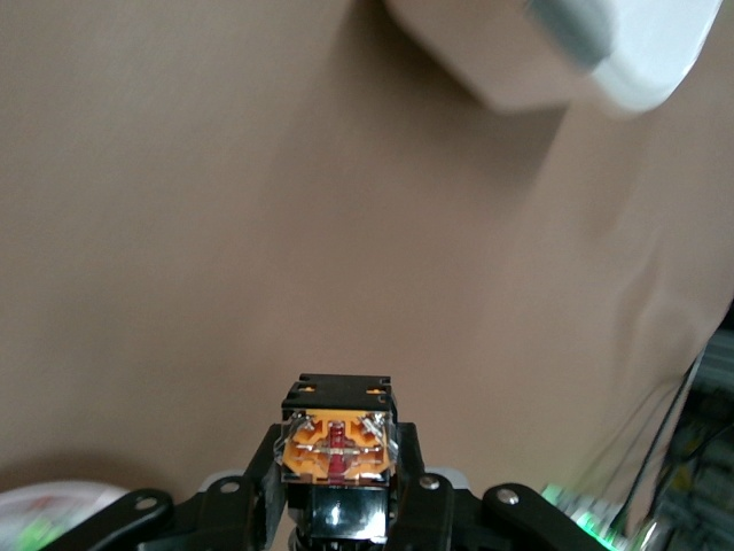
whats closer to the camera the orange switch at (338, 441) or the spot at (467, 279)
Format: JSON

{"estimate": "orange switch at (338, 441)"}

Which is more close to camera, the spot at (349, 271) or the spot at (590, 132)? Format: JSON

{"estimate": "spot at (349, 271)"}

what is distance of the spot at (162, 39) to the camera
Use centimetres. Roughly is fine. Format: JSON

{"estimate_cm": 30}

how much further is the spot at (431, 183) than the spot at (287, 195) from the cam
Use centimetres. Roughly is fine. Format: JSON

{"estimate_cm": 6}

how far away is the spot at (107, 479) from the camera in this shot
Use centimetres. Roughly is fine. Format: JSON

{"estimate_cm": 32}

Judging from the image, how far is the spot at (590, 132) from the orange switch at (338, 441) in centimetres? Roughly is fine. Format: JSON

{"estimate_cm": 51}

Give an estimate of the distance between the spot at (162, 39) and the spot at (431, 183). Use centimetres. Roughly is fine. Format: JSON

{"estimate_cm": 24}

